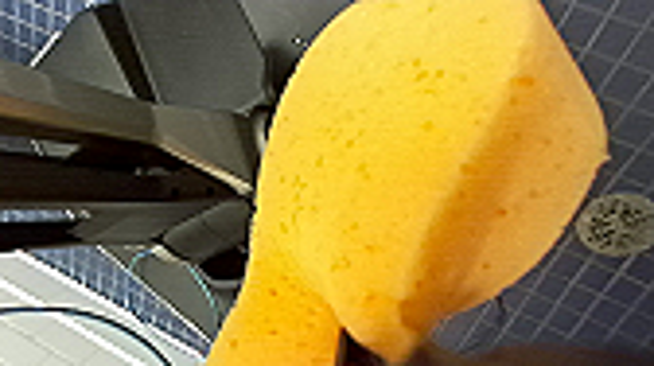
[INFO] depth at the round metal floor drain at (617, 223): 60.9 cm
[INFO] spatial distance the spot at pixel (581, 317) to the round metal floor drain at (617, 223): 20.7 cm
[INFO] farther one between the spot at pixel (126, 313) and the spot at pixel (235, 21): the spot at pixel (126, 313)
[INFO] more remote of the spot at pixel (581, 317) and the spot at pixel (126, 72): the spot at pixel (581, 317)
